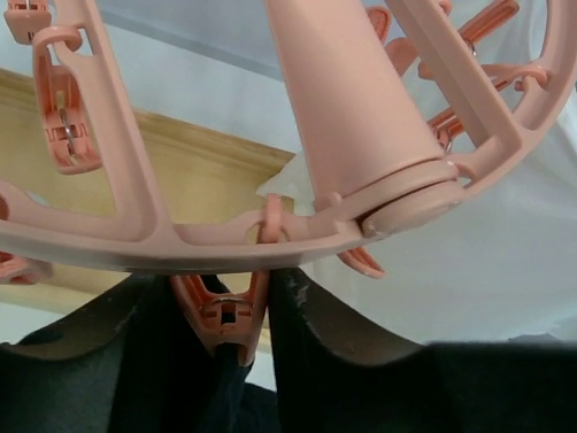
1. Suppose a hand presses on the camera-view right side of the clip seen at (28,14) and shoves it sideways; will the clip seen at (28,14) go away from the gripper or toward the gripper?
away from the gripper
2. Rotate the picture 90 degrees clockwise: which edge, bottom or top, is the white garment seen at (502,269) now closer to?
bottom
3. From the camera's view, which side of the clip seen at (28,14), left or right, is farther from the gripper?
left
